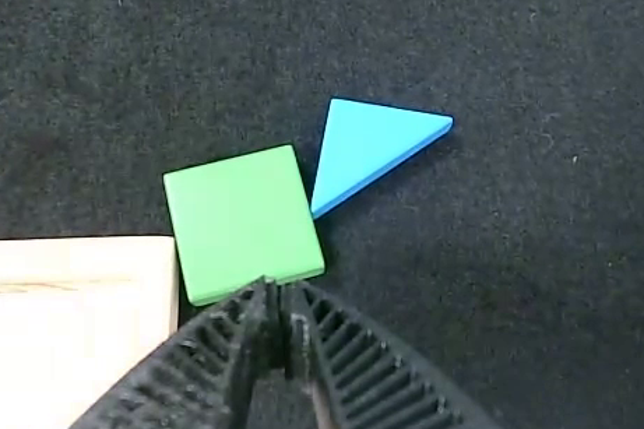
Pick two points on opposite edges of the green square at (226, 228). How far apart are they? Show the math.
Physical size ≈ 3.5 cm
Edges: (176, 241), (309, 208)
Apparent size = sqrt((309 - 176)^2 + (241 - 208)^2) = 137 px
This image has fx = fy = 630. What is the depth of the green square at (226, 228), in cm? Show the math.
Depth = focal length * physical size / apparent size = 630 * 3.5 / 137 = 16.1 cm
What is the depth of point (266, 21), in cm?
19.3
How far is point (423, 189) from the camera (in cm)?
17.8
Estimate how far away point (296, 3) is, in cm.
19.6
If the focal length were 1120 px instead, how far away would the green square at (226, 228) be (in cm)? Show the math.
Depth = focal length * physical size / apparent size = 1120 * 3.5 / 137 = 28.6 cm
